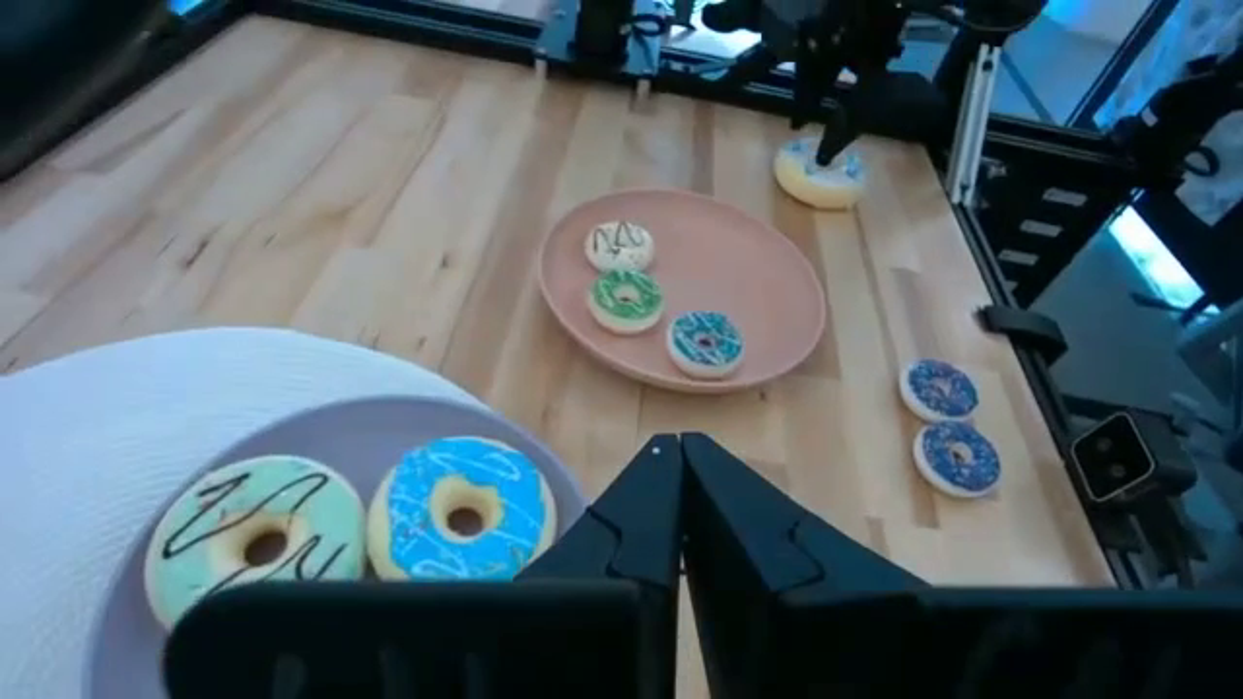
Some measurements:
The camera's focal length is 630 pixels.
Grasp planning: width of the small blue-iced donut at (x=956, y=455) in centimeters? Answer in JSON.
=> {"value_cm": 4.9}
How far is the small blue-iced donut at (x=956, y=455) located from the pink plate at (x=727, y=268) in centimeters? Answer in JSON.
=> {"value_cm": 19.8}
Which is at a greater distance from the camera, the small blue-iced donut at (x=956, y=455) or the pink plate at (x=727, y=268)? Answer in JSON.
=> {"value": "pink plate"}
